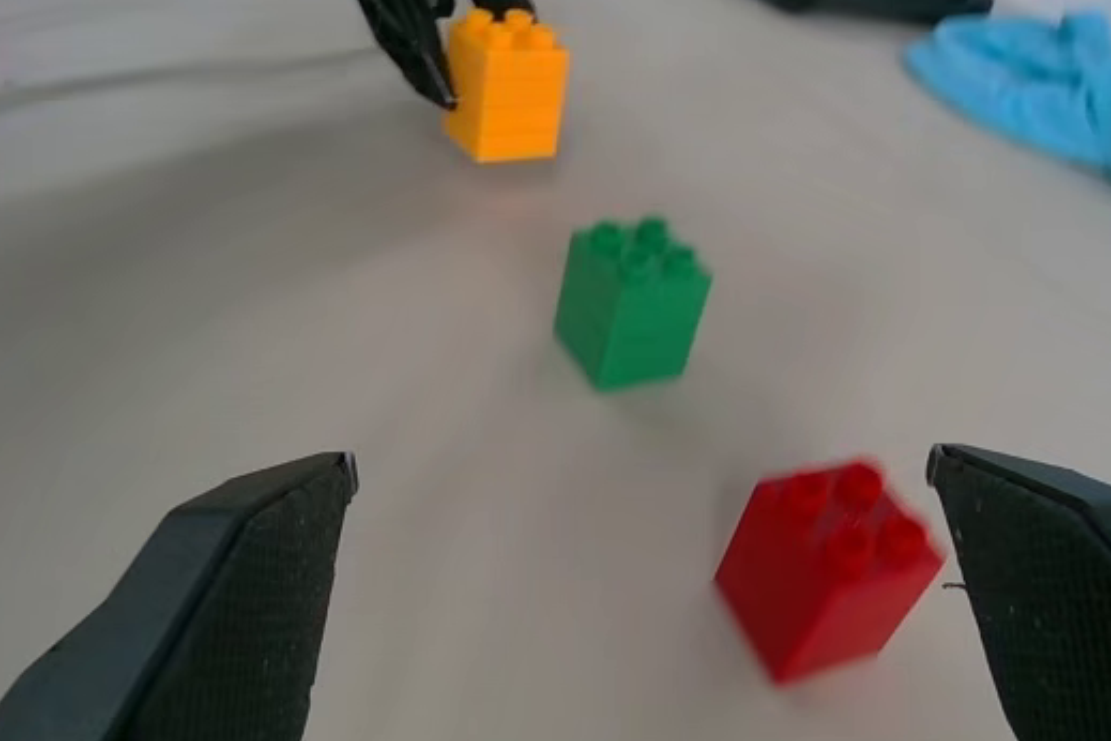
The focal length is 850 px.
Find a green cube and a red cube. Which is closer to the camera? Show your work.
Green cube: pixel (632, 296), depth ~ 24.1 cm
Red cube: pixel (827, 564), depth ~ 17.8 cm
Compare the depths: 17.8 < 24.1
Closer: red cube
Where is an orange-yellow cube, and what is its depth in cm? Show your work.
Position in the image: (508, 65)
Opposite edges: (502, 158), (510, 11)
Size in the image = sqrt((510 - 502)**2 + (158 - 11)**2) = 147 px
Real size ~ 5.4 cm
Depth = focal length * real size / size in the image = 850 * 5.4 / 147 = 31.2 cm
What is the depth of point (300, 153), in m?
0.328
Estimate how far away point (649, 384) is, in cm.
27.0
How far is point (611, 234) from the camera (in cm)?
25.3
